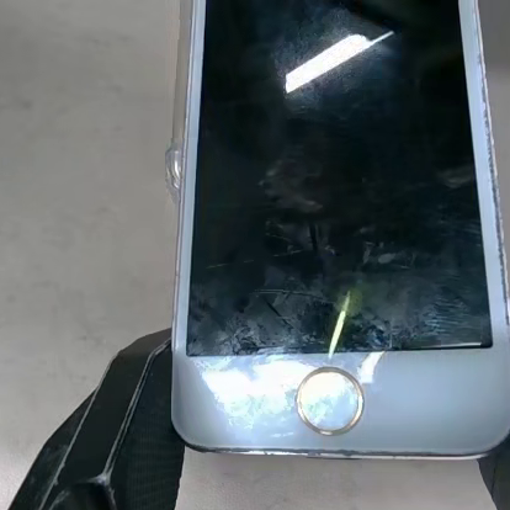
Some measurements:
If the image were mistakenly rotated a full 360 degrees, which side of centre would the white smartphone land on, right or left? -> Right.
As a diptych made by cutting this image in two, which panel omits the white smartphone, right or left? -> Left.
